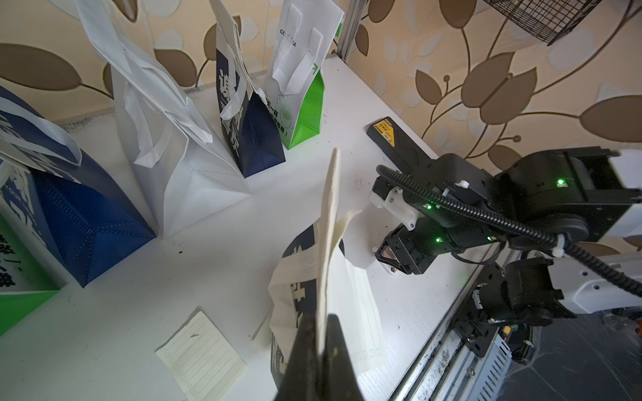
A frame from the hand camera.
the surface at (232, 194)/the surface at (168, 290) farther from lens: the surface at (232, 194)
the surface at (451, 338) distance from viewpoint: 40.6 cm
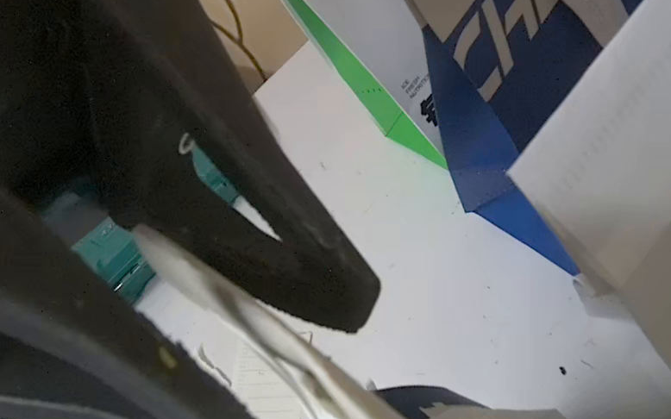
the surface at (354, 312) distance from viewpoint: 11.8 cm
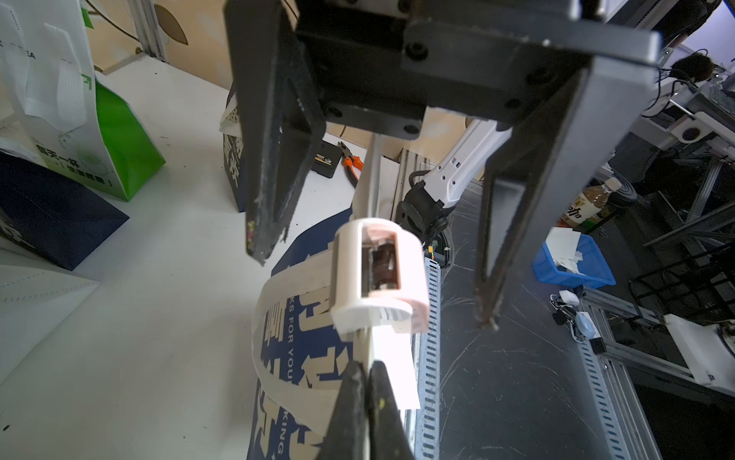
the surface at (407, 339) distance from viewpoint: 12.5 cm
